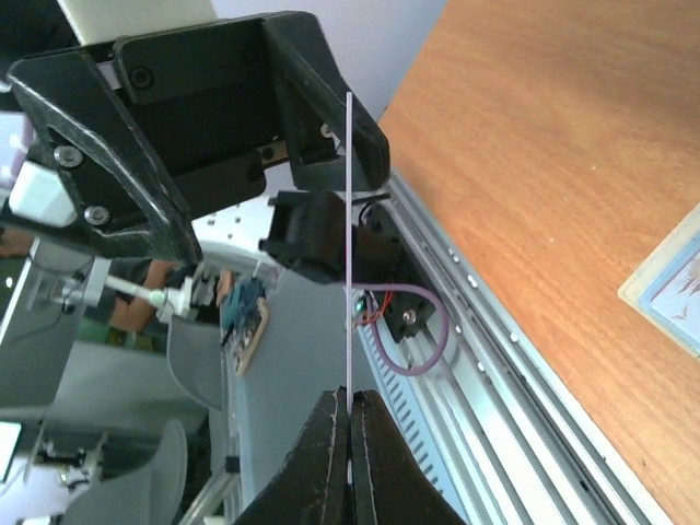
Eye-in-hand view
1. What is the distance between the camera and the point at (x=492, y=240)?
A. 0.387 meters
B. 0.773 meters
A
2. Are the camera and the point at (x=640, y=387) separated by more than 0.2 meters?
A. No
B. Yes
B
3. How far is the point at (x=76, y=273) from where the picture was taken?
A. 0.328 meters
B. 0.825 meters
C. 0.520 meters
B
4. Does the point at (x=45, y=31) or the point at (x=32, y=372) sit farther from the camera?
A. the point at (x=32, y=372)
B. the point at (x=45, y=31)
A
5. How much farther from the viewer is the point at (x=408, y=266) than the point at (x=276, y=107)?
A. 0.449 meters
B. 0.287 meters
B
6. How far is it from the point at (x=492, y=240) over to the point at (x=45, y=31)?
A. 1.089 meters
B. 0.739 meters
C. 0.502 meters
D. 0.341 meters
D
